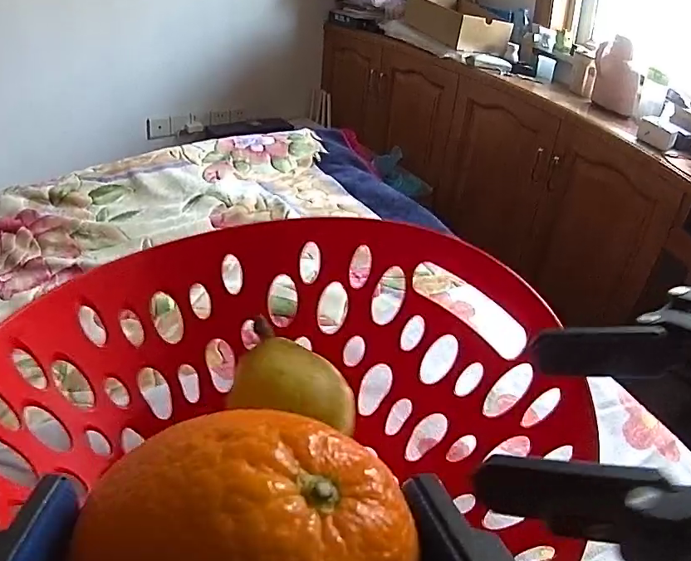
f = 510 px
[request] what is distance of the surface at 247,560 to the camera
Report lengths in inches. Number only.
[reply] 2.8
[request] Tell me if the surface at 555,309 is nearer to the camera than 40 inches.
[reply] No
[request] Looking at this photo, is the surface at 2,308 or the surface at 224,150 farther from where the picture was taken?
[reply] surface at 224,150
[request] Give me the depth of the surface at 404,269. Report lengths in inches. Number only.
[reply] 10.3
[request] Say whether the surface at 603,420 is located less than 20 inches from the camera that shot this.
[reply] Yes
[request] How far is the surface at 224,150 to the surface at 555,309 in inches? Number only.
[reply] 40.5
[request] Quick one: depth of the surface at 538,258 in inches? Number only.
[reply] 57.6
